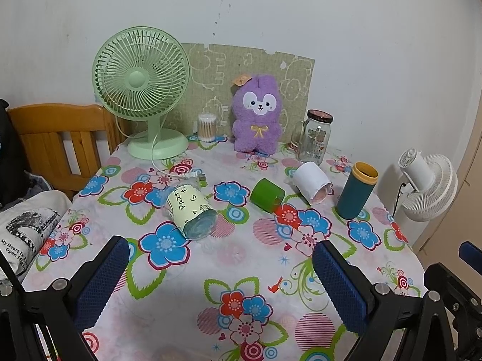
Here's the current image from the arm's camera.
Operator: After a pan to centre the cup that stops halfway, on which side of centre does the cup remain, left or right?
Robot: right
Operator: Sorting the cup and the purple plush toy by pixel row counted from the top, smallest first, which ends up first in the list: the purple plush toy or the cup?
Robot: the purple plush toy
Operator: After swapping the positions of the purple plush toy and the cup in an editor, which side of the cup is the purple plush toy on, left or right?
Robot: right
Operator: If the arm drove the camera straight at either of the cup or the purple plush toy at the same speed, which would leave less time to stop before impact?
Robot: the cup
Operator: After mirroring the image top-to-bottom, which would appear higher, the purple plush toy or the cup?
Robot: the cup
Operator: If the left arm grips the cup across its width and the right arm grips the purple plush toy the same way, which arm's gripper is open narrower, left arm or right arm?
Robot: left arm
